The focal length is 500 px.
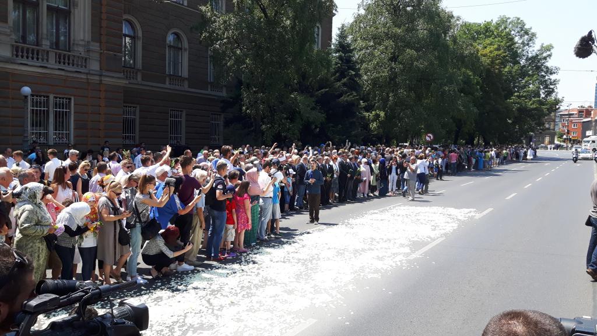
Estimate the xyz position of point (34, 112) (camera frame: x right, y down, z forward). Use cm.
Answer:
(-1105, -233, 2109)

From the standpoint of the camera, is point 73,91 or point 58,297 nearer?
point 58,297

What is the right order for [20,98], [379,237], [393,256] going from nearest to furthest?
[393,256]
[379,237]
[20,98]

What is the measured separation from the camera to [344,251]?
32.6ft

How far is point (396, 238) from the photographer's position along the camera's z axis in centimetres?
1127

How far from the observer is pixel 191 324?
19.5 ft

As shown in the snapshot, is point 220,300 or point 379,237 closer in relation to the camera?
point 220,300

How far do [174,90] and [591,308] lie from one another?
90.8 ft

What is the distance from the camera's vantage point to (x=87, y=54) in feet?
73.9

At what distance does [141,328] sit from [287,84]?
26.4 meters

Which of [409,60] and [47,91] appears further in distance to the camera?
[409,60]

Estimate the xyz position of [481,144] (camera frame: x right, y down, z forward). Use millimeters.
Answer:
(23995, -3100, 66250)

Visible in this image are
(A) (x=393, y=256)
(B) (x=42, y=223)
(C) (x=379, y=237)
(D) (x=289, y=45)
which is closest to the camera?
(B) (x=42, y=223)

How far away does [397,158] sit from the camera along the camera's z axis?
72.5 feet

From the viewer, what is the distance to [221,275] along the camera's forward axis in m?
8.17

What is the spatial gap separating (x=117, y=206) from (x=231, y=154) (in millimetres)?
8525

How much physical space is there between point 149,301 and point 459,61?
3952 centimetres

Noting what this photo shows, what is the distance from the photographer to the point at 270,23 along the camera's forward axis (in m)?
25.5

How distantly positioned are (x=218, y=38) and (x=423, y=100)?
1823 centimetres

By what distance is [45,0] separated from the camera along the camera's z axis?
70.2ft

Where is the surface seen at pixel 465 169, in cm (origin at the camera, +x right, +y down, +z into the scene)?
(1368, 12, 4134)

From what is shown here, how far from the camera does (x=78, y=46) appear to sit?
22.2m

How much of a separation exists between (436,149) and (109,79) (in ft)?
79.8
